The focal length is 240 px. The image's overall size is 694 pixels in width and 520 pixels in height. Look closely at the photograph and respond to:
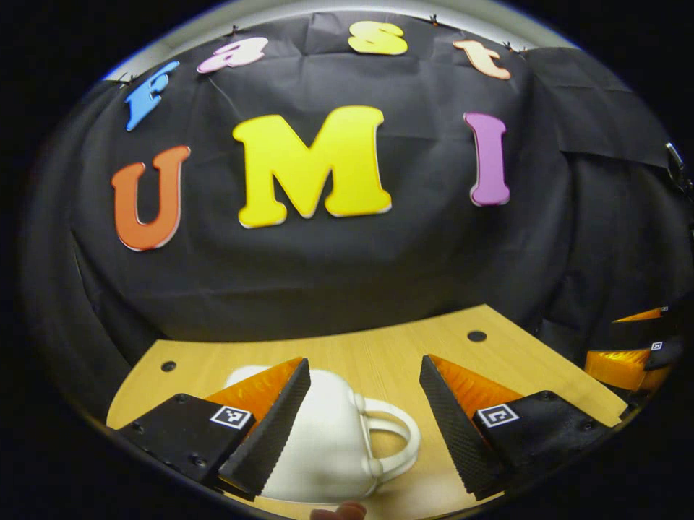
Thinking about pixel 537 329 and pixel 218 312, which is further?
pixel 537 329

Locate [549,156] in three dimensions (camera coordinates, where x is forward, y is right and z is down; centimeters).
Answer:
(43.7, 63.0, -38.7)

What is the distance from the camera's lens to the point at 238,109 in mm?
380

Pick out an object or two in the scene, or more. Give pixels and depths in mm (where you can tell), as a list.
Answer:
- looped handle [392, 440]
- wooden tabletop [400, 354]: 458 mm
- suitcase [332, 440]

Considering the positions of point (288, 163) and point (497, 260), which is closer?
point (288, 163)

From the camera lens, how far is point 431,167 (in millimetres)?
449

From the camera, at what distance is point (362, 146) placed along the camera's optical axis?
423mm

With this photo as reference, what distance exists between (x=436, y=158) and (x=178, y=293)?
2.405ft

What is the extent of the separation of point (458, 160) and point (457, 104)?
0.649ft

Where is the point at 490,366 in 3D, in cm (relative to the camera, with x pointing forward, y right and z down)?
(35.3, 28.6, 25.0)

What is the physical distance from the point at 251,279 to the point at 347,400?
1.172 feet

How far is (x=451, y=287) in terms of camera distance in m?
0.55

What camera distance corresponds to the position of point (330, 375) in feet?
0.92

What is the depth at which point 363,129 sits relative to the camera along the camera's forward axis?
0.41 meters

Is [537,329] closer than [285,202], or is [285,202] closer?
[285,202]

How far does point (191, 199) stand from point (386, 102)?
50.5cm

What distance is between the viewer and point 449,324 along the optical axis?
52.7 cm

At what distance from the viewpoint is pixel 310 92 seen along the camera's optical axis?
38.8 cm
